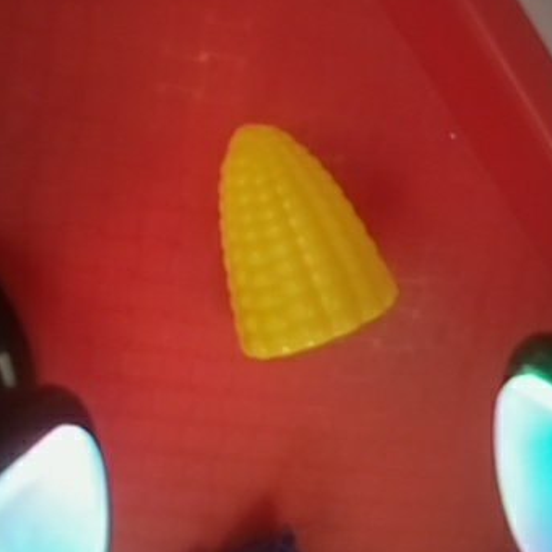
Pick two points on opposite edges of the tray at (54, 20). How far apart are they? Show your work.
Real span: about 12.8 cm
Edge pixels: (33, 345), (518, 7)
Span in pixels = sqrt((518 - 33)^2 + (345 - 7)^2) = 591 px
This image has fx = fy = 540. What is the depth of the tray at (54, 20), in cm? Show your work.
Distance from the camera = focal length * real span / span in pixels = 540 * 12.8 / 591 = 11.7 cm
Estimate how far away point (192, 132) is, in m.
0.12
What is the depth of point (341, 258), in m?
0.10
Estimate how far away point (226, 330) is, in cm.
12.0
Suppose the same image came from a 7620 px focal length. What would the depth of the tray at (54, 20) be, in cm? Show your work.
Distance from the camera = focal length * real span / span in pixels = 7620 * 12.8 / 591 = 165.0 cm
